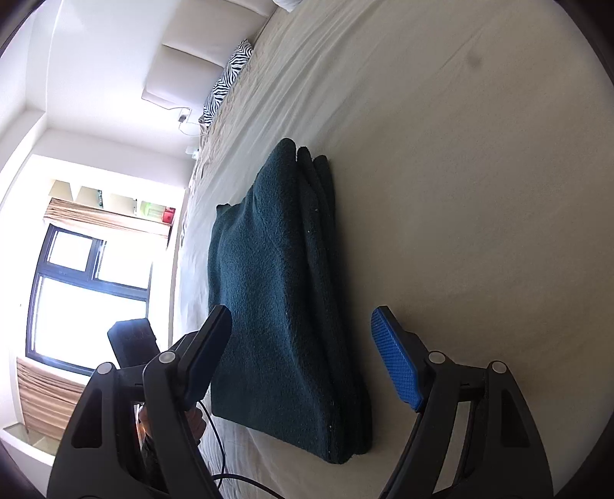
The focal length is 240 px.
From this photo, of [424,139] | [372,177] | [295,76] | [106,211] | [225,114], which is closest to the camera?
[424,139]

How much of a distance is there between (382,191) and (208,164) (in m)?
0.942

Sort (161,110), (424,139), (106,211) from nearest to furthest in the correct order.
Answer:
(424,139)
(161,110)
(106,211)

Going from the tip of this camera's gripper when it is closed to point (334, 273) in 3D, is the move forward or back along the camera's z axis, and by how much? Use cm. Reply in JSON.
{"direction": "forward", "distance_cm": 7.3}

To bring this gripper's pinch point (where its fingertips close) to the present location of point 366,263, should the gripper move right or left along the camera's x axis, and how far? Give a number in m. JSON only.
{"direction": "right", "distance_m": 0.053}

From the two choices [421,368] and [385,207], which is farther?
[385,207]

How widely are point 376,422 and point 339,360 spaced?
5.9 cm

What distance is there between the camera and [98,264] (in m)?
2.032

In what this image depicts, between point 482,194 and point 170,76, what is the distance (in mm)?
1896

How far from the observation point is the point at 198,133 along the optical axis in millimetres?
1871

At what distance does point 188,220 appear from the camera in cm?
103.1

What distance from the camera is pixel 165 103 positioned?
55.48 inches

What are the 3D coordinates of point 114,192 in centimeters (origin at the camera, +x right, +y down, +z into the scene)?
(-186.9, -54.6, 181.9)

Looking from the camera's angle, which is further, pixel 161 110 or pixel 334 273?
pixel 161 110

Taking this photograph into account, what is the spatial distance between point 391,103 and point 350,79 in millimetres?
93

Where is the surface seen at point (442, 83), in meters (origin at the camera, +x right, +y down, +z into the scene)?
(0.119, -0.137, 0.137)

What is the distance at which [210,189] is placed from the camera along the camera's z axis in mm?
746

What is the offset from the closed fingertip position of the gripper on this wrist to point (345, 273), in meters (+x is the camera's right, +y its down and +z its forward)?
(0.038, -0.013, 0.072)

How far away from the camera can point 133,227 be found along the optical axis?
88.50 inches

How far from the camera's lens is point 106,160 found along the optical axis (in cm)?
157.2

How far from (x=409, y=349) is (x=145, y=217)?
294.9 centimetres

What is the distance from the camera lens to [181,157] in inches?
82.34

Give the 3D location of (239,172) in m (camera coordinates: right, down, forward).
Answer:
(-0.138, -0.169, 0.517)

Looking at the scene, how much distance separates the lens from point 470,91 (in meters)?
0.116

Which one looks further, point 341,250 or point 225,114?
point 225,114

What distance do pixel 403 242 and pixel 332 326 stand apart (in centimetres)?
7.9

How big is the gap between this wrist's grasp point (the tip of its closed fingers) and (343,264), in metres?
0.087
